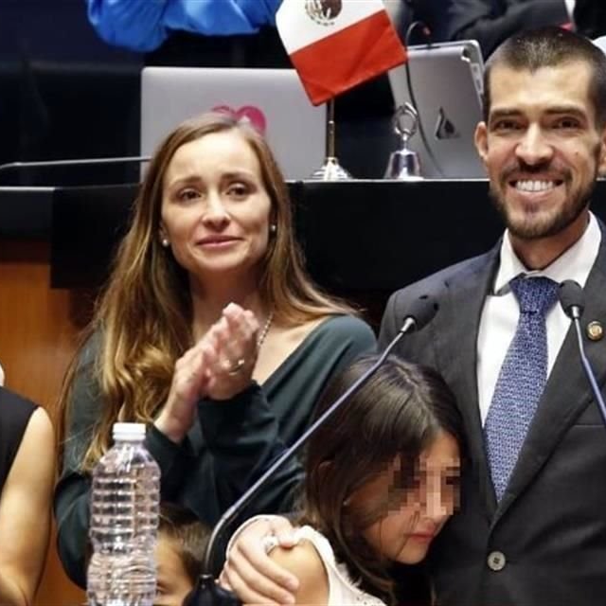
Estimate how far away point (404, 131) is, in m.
7.25
